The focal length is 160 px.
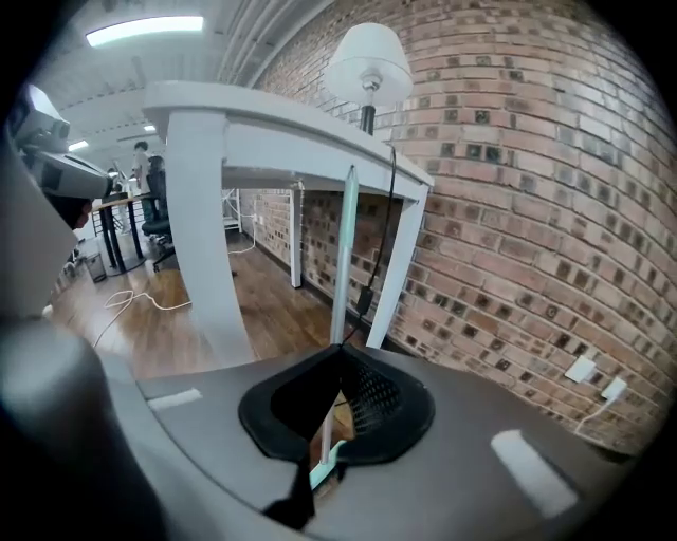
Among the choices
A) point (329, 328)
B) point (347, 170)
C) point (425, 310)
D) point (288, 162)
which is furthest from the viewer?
point (329, 328)

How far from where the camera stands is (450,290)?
1.565ft

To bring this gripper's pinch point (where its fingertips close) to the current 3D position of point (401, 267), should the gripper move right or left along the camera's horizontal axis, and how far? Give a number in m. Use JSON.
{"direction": "right", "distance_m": 0.207}

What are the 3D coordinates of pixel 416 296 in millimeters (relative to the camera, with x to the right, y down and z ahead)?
(294, 111, 576)

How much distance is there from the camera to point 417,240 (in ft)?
1.731

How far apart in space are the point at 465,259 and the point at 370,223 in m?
0.386

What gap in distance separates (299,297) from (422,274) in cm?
81.5

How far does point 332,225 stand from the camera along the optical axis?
828 millimetres

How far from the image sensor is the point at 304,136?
147 mm

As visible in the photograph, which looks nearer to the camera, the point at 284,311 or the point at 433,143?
the point at 433,143

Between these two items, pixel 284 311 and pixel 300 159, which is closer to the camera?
pixel 300 159

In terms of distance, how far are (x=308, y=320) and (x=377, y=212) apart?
68.4cm

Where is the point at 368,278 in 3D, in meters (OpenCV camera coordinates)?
(0.132, 0.050, 0.729)

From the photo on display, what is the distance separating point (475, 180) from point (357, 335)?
0.838 meters

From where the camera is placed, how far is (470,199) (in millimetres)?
374

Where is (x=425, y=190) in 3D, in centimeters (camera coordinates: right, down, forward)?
(25.0, -22.6, 40.6)

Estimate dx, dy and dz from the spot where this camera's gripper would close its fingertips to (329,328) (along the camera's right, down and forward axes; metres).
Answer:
(-0.052, 0.285, 0.748)

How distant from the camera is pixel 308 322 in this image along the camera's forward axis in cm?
87.5

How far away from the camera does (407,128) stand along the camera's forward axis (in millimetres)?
434

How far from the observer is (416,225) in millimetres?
445

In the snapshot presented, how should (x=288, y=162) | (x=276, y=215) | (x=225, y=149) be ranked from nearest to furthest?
(x=225, y=149), (x=288, y=162), (x=276, y=215)

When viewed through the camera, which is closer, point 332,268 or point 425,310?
point 425,310

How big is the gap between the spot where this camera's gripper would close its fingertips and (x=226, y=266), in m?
0.134

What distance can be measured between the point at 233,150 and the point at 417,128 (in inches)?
23.77

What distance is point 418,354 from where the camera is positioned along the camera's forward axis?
0.611m

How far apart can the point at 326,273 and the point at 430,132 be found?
0.837 m

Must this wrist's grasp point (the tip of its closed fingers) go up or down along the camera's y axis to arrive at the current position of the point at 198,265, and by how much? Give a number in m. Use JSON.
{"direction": "up", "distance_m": 0.055}
